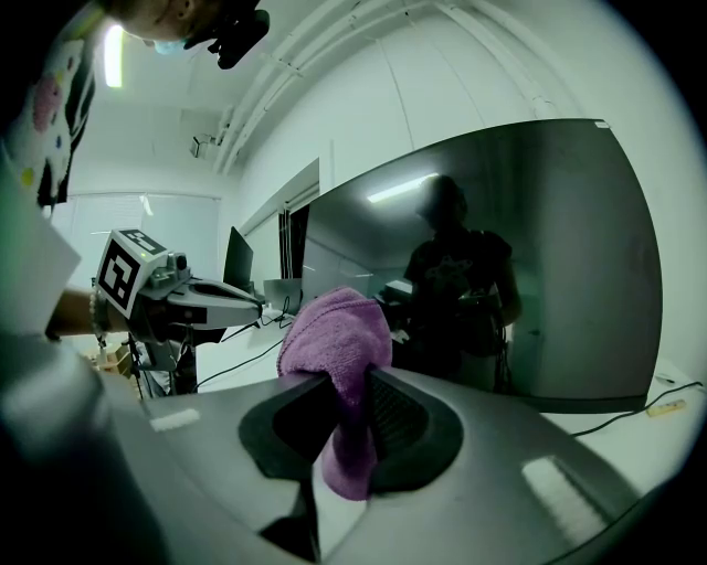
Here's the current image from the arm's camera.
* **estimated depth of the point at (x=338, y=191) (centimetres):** 35
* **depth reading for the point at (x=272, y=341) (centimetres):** 66
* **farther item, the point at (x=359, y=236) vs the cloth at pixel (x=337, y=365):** point at (x=359, y=236)
